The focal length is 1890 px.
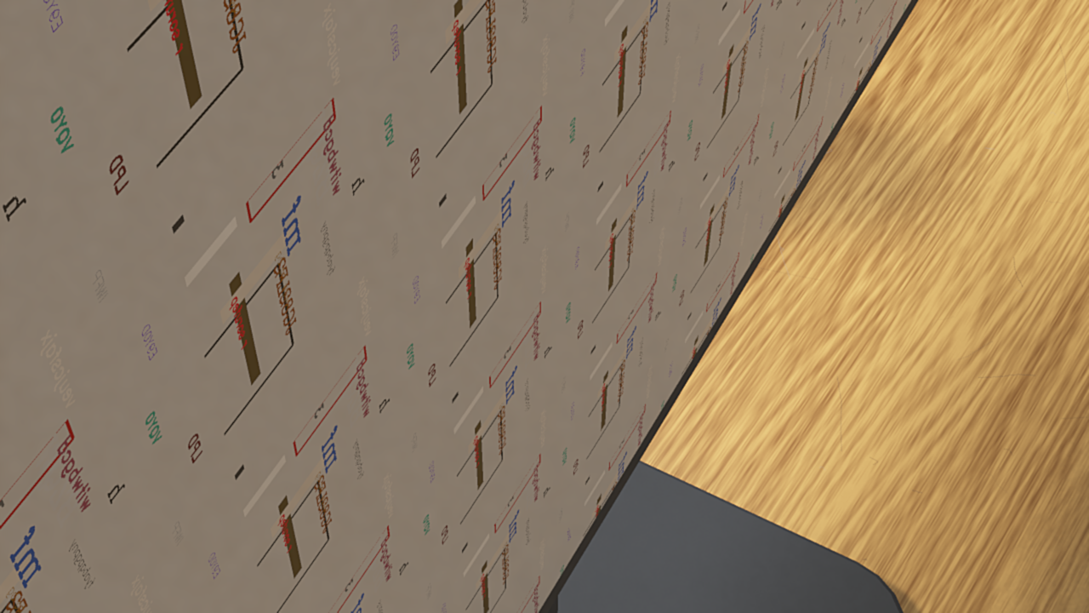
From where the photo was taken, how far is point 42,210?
0.195 meters

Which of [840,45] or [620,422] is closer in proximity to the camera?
[620,422]

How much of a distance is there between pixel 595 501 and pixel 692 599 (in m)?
0.123

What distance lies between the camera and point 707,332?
0.523m

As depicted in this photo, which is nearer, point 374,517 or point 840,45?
point 374,517

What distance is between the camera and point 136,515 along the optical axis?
9.60 inches

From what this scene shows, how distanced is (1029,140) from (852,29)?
0.684 ft

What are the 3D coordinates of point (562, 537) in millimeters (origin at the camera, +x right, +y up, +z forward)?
(5, -57, 466)

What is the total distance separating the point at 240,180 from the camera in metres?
0.232

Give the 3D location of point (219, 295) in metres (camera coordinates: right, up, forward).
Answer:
(-0.041, 0.001, 0.240)

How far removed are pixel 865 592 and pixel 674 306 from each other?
16.7 centimetres

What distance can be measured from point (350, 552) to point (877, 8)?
0.296 meters

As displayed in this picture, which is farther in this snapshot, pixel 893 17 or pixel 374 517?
pixel 893 17

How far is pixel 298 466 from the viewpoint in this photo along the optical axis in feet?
0.944

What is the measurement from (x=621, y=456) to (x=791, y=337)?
0.191 metres

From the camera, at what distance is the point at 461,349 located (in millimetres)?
336

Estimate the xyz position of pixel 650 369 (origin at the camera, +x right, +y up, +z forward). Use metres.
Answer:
(0.027, -0.016, 0.478)

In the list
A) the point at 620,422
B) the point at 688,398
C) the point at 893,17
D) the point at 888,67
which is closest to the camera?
the point at 620,422

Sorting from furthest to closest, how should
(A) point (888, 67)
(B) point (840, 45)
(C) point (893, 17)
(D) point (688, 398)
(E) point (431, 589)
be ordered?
(A) point (888, 67) > (D) point (688, 398) > (C) point (893, 17) > (B) point (840, 45) > (E) point (431, 589)

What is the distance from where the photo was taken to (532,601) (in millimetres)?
464

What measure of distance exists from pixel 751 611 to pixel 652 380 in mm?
135

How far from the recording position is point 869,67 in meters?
0.582

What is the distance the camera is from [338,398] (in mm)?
291
